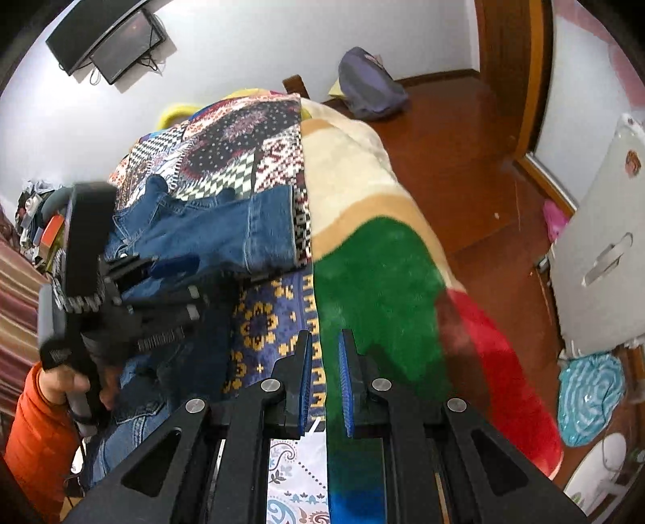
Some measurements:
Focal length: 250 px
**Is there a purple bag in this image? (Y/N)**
Y

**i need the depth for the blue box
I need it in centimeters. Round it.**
This photo doesn't show any blue box.

